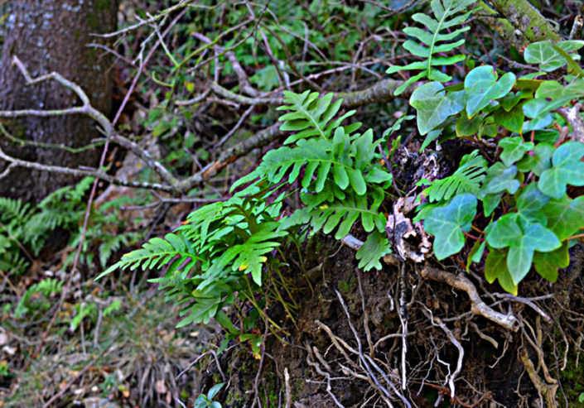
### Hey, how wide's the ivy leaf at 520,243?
~56 mm

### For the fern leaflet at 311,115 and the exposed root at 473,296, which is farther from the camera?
The fern leaflet

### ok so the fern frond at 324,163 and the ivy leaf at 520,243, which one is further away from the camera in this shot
The fern frond

